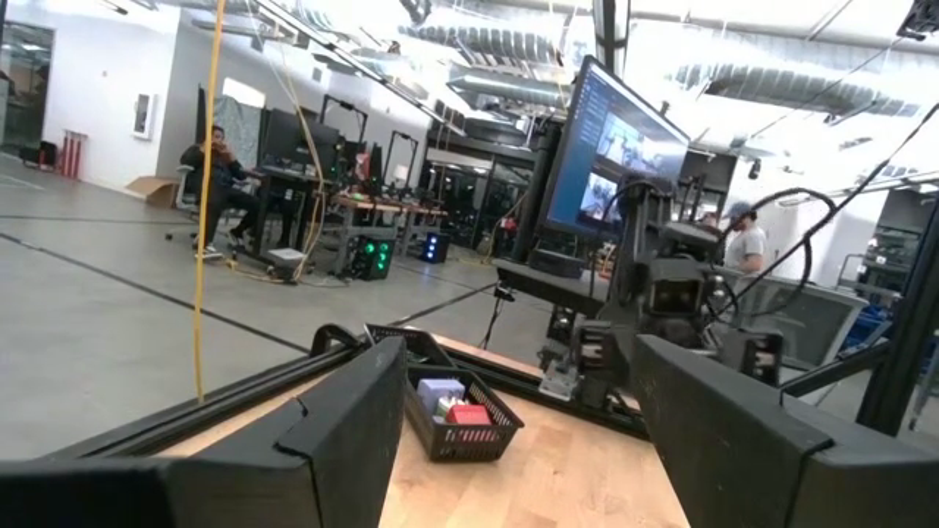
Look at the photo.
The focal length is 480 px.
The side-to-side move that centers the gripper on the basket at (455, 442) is 3 cm to the left.
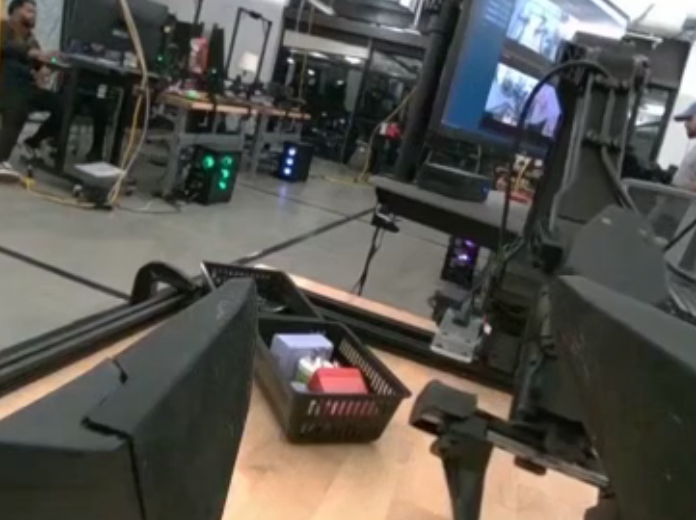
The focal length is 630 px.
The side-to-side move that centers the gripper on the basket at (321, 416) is 3 cm to the left.
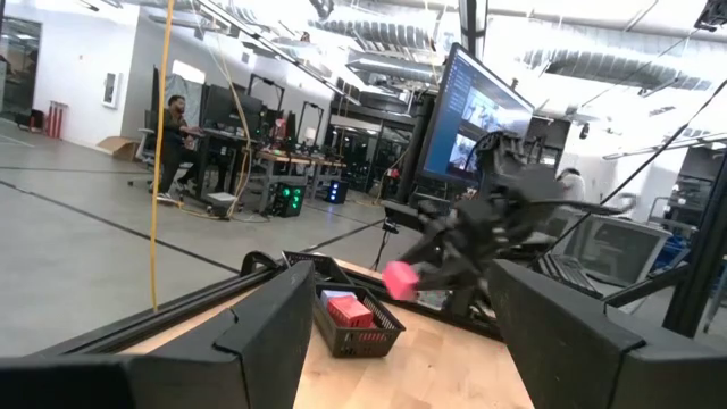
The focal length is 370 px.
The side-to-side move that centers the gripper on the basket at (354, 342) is 3 cm to the left.
